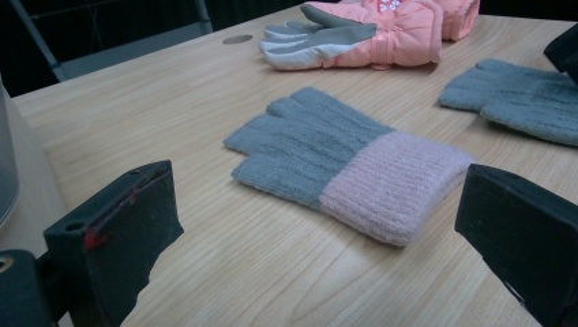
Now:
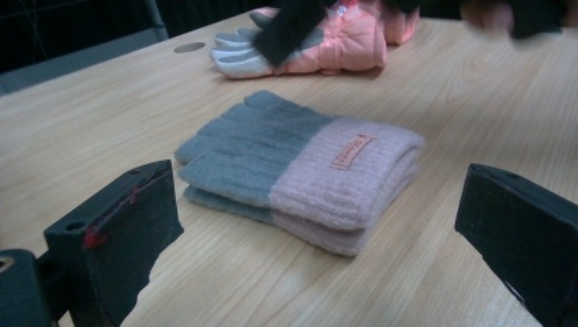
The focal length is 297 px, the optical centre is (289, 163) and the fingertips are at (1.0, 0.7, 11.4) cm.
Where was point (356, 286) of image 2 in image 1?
[409, 283]
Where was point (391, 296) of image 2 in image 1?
[447, 296]
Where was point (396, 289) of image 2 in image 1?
[452, 289]
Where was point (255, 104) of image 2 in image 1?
[302, 100]
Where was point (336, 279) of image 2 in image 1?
[387, 273]
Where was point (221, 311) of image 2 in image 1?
[271, 291]
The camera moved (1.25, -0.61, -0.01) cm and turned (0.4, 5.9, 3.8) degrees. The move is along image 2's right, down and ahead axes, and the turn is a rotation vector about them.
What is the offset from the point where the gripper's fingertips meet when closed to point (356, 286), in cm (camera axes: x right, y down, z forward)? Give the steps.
Same point in image 1: (409, 283)
Lens distortion: small
Without the rotation = (409, 283) rotated by (-0.4, -5.9, -3.8) degrees = (382, 274)
Disparity in x = 382 - 356 = 26 px
Pixels from centre = 382 - 289 = 93 px
Depth = (focal length · move right - pixels from centre · move ahead) / disparity = (297 · 1.25 - 93 · (-0.01)) / 26 = (371.25 - (-0.93)) / 26 = 372.18 / 26 = 14.3 cm
Right of the camera = (x - centre x) · depth / focal length = (356 - 289) · 14.3 / 297 = 3.2 cm
Down from the camera = (y - centre y) · depth / focal length = (286 - 163) · 14.3 / 297 = 5.9 cm
Offset = (right, down, depth) - fingertips = (3.2, 5.9, 14.3) - (1.0, 0.7, 11.4) = (2.2, 5.2, 2.9) cm
If I closed now, would that point be between the fingertips? no
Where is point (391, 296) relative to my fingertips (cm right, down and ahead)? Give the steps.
Same point in image 1: (447, 296)
Lens distortion: small
Without the rotation = (447, 296) rotated by (-0.4, -5.9, -3.8) degrees = (418, 283)
Disparity in x = 418 - 391 = 27 px
Pixels from centre = 418 - 289 = 129 px
Depth = (focal length · move right - pixels from centre · move ahead) / disparity = (297 · 1.25 - 129 · (-0.01)) / 27 = (371.25 - (-1.29)) / 27 = 372.54 / 27 = 13.8 cm
Right of the camera = (x - centre x) · depth / focal length = (391 - 289) · 13.8 / 297 = 4.7 cm
Down from the camera = (y - centre y) · depth / focal length = (296 - 163) · 13.8 / 297 = 6.2 cm
Offset = (right, down, depth) - fingertips = (4.7, 6.2, 13.8) - (1.0, 0.7, 11.4) = (3.7, 5.5, 2.4) cm
If I closed now, would that point be between the fingertips? no
